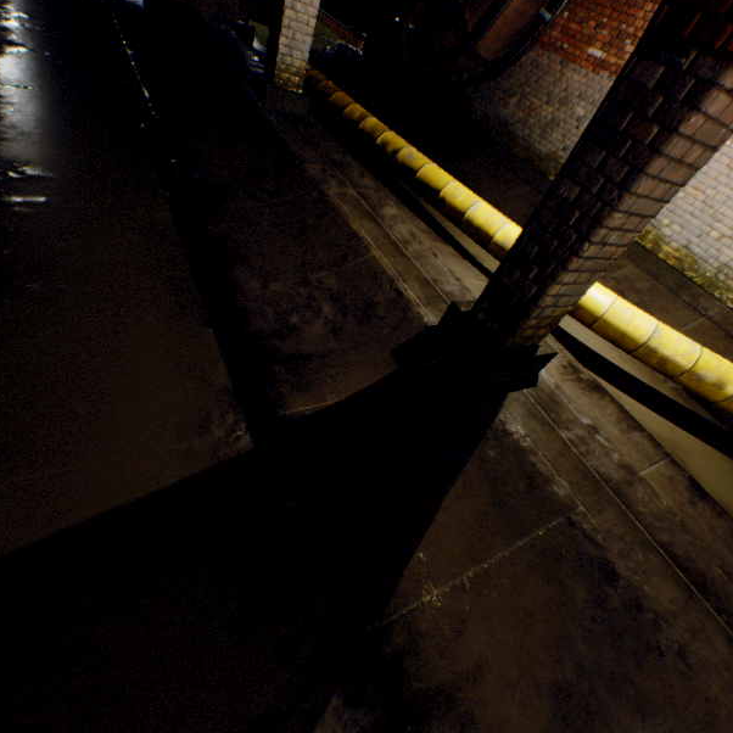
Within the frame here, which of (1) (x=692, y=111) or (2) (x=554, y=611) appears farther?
(2) (x=554, y=611)

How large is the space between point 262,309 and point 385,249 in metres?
1.35

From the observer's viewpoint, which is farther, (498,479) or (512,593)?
(498,479)

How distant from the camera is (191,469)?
2.12 m

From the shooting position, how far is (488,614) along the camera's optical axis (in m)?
1.94

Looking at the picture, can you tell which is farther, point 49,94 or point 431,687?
point 49,94

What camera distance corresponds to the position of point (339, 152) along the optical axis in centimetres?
509

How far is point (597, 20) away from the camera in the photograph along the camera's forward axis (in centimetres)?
639

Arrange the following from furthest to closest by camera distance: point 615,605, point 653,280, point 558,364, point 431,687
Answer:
point 653,280, point 558,364, point 615,605, point 431,687

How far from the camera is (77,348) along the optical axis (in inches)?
94.2

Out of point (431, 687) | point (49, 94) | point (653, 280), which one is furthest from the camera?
point (653, 280)

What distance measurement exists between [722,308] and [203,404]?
6772 millimetres

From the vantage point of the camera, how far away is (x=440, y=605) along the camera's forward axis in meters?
1.92

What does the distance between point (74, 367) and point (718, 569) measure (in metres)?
3.98

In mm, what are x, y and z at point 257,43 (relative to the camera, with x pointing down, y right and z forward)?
(-8059, -2728, 9830)

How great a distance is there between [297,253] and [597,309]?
10.2ft

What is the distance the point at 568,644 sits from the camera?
6.19 ft

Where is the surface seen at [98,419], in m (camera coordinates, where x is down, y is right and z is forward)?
(0.29, -1.48, 2.14)

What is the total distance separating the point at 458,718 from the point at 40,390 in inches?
104

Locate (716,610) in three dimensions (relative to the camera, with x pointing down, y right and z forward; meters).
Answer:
(1.30, 1.86, 2.07)

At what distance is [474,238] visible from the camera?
192 inches

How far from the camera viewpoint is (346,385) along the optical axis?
2.71 m

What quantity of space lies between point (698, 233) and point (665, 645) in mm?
6034
